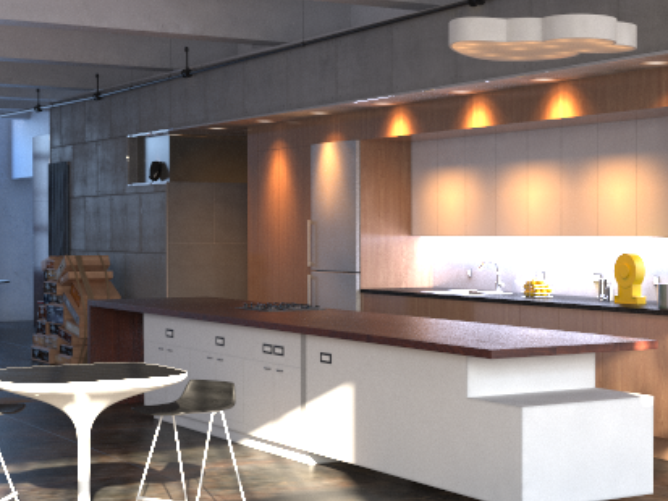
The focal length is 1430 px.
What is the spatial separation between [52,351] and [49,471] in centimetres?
807

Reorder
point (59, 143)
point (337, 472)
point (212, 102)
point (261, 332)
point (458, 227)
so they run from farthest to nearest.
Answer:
point (59, 143) > point (212, 102) > point (458, 227) > point (261, 332) > point (337, 472)

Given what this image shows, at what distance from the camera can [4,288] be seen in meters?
26.1

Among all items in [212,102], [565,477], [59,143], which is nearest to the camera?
[565,477]

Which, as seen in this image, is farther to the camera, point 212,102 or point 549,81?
point 212,102

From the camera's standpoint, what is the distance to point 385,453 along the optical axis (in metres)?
8.77

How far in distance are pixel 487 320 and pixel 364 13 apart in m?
4.30

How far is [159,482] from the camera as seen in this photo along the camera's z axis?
30.4 feet

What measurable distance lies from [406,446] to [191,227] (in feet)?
27.9

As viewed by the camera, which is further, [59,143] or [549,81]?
[59,143]

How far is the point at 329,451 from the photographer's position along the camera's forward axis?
9.45 meters

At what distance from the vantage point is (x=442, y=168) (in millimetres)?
13238

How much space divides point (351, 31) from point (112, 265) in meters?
6.82

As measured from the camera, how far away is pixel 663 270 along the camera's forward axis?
10.8 meters

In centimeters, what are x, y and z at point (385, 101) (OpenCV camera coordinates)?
(45, -130, 1249)

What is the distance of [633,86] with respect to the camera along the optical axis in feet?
32.5

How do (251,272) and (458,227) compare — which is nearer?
(458,227)

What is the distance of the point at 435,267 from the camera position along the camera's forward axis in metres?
13.8

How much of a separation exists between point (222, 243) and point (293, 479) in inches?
307

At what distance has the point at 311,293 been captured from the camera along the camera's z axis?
568 inches

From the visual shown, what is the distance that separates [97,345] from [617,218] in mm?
5087

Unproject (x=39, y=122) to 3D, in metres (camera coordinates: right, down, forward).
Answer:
(-4.79, -2.12, 24.56)

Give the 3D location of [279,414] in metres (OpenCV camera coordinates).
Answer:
(-0.37, 1.14, 10.12)
